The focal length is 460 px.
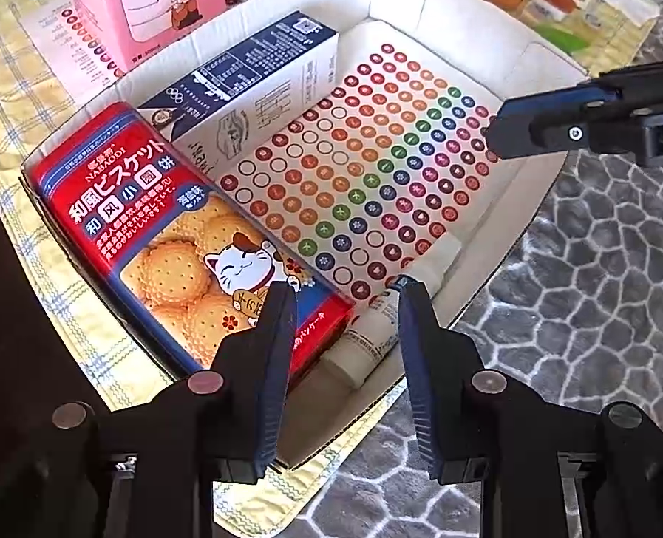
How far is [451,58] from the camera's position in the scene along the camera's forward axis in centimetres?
33.1

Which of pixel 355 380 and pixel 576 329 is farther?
pixel 576 329

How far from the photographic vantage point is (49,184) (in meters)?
0.187

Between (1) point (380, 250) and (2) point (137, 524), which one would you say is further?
(1) point (380, 250)

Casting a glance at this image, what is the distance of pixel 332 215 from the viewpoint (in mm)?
271

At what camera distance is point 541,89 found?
0.292 m

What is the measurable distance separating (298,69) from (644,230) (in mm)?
292

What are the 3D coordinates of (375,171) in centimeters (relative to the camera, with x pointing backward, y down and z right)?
(-28.6, -6.2, 2.8)

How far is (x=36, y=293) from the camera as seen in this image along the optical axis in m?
0.236

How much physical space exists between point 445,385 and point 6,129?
34.2 cm

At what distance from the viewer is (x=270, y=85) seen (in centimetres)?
24.9

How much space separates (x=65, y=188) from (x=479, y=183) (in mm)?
250

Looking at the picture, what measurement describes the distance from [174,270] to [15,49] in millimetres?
309

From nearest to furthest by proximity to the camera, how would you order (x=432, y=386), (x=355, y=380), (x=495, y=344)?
(x=432, y=386) < (x=355, y=380) < (x=495, y=344)

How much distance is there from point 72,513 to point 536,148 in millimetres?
187

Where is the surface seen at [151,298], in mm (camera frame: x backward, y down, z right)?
(-173, 14, -71)

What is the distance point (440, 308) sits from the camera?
8.72 inches

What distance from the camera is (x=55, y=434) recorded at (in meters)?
0.067

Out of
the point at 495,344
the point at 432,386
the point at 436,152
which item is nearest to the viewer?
the point at 432,386

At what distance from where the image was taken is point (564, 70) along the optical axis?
10.54 inches

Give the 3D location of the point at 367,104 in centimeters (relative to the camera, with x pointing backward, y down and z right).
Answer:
(-30.9, -11.7, 2.6)

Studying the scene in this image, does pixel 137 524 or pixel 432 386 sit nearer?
pixel 137 524

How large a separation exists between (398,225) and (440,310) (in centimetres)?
7.5
